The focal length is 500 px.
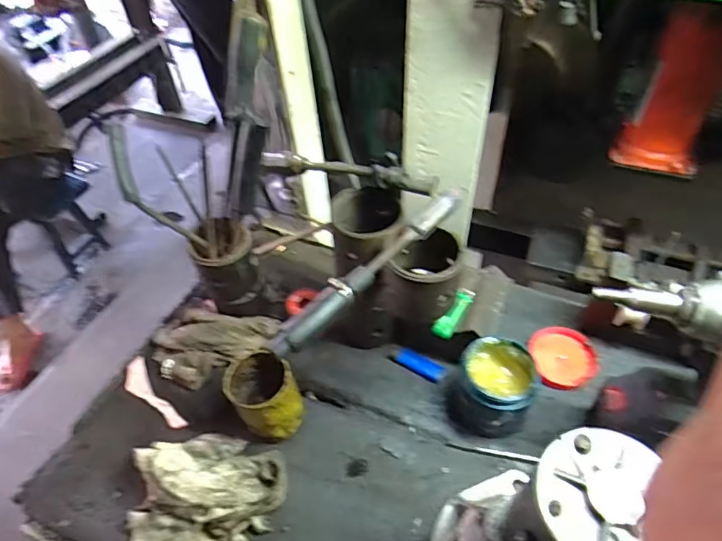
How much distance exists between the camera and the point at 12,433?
164.5cm

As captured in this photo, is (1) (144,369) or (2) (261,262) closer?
(1) (144,369)

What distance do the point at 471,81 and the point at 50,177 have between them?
6.364 ft

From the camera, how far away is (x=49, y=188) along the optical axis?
2.131 metres

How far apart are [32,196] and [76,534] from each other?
1.821 m

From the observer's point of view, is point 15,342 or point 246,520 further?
point 15,342

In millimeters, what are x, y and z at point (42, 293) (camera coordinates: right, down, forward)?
(-1517, 110, 2400)

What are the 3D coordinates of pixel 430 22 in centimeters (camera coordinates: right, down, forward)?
(9.6, -34.4, 69.2)

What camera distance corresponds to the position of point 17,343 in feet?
6.699

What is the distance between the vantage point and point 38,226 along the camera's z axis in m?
2.177

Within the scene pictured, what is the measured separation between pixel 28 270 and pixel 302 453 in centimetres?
218.4

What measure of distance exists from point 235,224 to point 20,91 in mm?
1624

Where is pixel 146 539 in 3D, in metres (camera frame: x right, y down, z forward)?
(-0.244, 0.307, 0.571)

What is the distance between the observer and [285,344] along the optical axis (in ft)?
1.538

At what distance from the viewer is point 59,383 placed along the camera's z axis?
5.926ft

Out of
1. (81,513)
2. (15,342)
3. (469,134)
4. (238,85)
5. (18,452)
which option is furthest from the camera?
(15,342)

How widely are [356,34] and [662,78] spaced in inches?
65.40

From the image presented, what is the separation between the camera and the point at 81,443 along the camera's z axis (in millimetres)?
658

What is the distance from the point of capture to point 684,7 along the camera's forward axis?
688mm

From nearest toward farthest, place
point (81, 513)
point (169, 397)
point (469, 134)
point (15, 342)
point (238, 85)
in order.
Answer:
point (238, 85) < point (81, 513) < point (169, 397) < point (469, 134) < point (15, 342)

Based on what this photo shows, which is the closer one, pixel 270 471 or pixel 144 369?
pixel 270 471

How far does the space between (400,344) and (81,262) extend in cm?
228.3

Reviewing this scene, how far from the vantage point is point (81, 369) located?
1.885m
